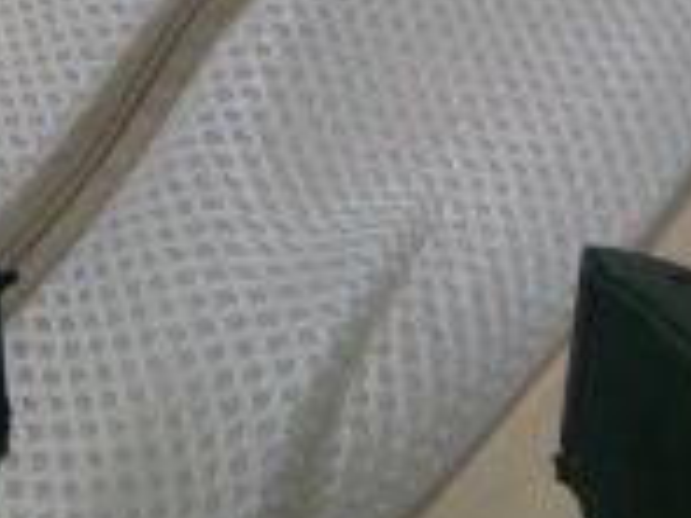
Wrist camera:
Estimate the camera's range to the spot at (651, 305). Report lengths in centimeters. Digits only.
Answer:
9.1
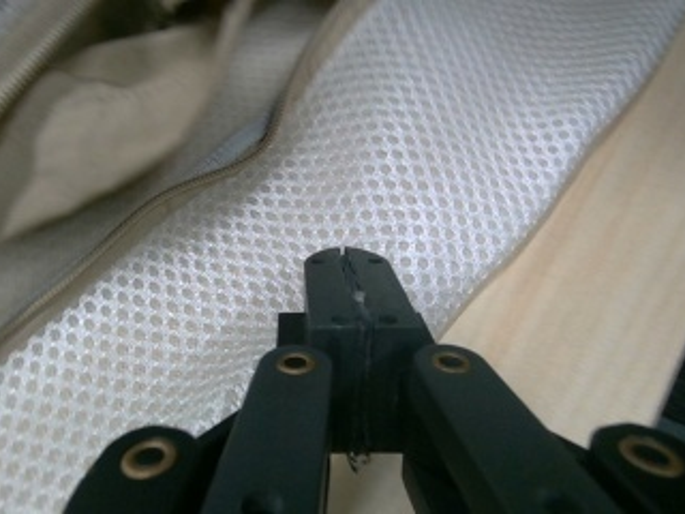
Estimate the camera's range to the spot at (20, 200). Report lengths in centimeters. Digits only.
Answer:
10.1
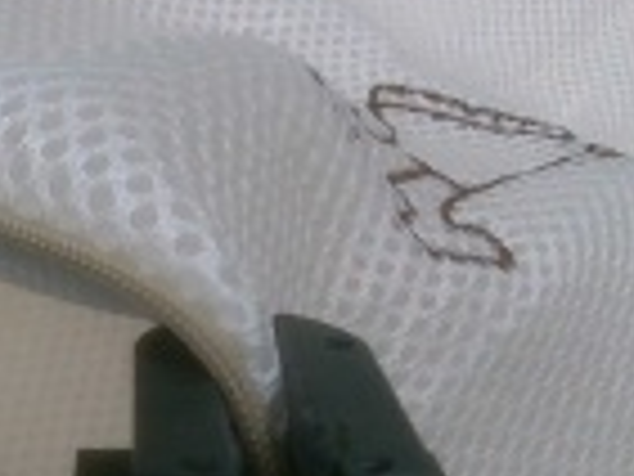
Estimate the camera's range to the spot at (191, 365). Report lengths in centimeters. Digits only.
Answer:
9.4
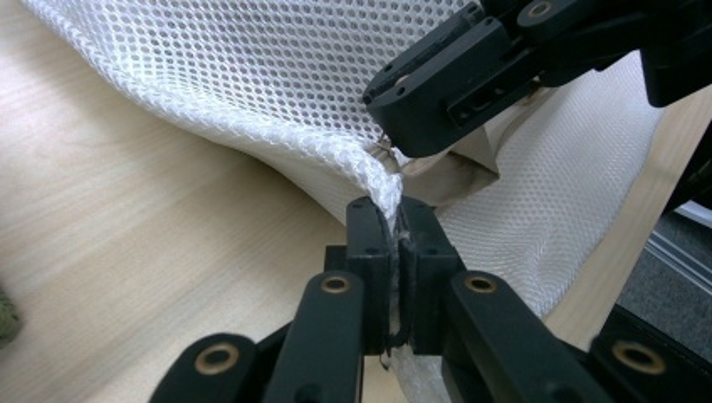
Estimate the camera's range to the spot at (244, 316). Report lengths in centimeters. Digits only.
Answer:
15.8
